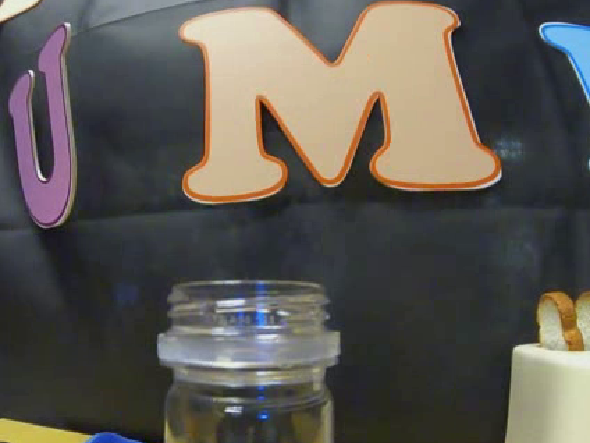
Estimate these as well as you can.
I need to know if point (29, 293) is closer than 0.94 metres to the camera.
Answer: Yes.
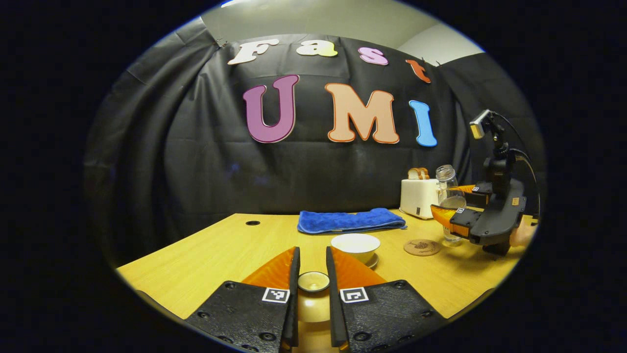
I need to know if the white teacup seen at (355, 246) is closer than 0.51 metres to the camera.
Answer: Yes.
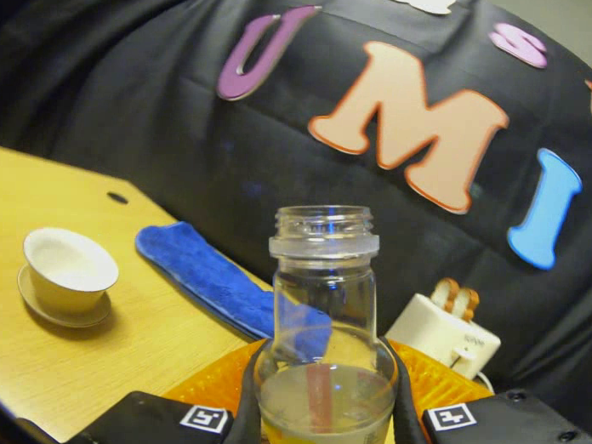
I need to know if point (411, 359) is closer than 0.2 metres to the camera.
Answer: Yes.
